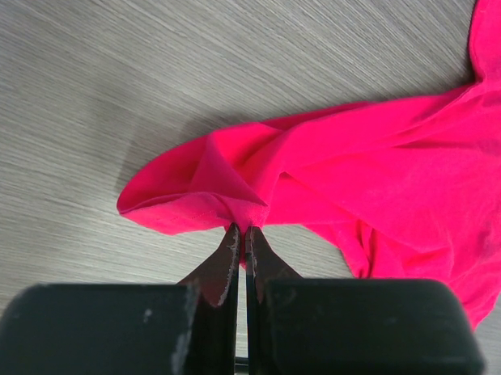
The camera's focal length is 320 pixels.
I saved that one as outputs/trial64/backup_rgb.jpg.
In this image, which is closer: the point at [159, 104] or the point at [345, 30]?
The point at [159, 104]
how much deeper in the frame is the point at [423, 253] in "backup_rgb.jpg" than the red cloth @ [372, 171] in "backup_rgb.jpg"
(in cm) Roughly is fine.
7 cm
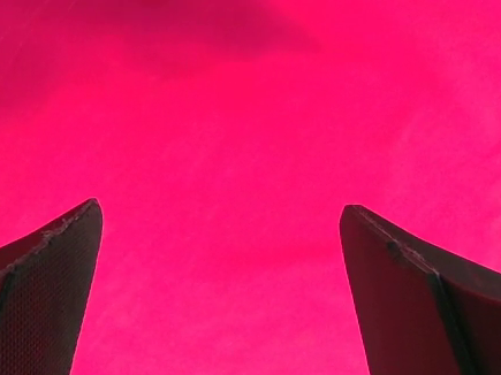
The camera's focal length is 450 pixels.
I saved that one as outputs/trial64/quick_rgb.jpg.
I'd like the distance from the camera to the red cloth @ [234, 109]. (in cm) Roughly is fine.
20 cm
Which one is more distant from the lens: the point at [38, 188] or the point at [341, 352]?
The point at [341, 352]
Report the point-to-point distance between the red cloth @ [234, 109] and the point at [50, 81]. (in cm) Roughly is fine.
8 cm
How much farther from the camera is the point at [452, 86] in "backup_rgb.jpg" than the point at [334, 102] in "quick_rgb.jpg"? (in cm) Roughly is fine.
14 cm
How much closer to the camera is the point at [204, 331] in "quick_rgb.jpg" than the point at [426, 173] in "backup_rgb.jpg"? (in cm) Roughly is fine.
8 cm
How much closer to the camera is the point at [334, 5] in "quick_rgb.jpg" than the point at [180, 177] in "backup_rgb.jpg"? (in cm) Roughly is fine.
6 cm
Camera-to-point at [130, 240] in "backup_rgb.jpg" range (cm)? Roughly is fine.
26 cm
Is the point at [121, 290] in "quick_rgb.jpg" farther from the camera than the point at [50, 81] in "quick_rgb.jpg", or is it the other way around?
The point at [121, 290] in "quick_rgb.jpg"
